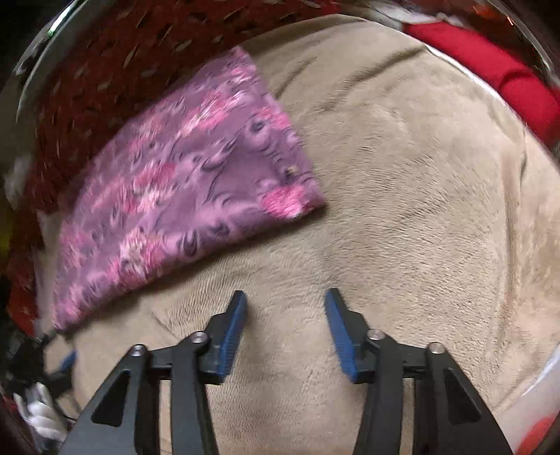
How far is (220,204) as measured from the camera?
0.146 m

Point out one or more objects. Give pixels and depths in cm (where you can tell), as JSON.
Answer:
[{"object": "red spotted fabric", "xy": [87, 81]}, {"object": "beige plush blanket", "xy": [403, 196], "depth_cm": 12.5}, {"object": "purple-and-pink patterned cloth", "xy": [188, 182]}]

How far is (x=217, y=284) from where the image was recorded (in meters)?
0.147

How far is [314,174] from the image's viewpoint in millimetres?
147

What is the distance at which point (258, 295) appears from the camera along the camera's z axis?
5.44 inches

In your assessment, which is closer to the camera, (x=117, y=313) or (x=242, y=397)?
(x=242, y=397)

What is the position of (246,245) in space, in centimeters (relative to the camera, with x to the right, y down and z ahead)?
(-2.6, 0.5, 15.0)

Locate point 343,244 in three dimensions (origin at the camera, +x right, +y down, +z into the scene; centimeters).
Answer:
(3.8, 0.4, 13.1)

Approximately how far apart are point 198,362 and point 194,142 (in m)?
0.183

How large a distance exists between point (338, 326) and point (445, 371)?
5.3 cm

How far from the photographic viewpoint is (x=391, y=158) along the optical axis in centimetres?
13.3

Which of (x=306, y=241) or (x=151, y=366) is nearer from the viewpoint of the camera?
(x=151, y=366)

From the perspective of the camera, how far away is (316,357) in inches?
4.59

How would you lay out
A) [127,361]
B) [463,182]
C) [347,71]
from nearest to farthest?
[127,361], [463,182], [347,71]

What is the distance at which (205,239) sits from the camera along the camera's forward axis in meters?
0.144

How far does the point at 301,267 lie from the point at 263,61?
0.854 feet

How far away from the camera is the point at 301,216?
14.0 centimetres

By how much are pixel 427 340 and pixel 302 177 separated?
0.437ft
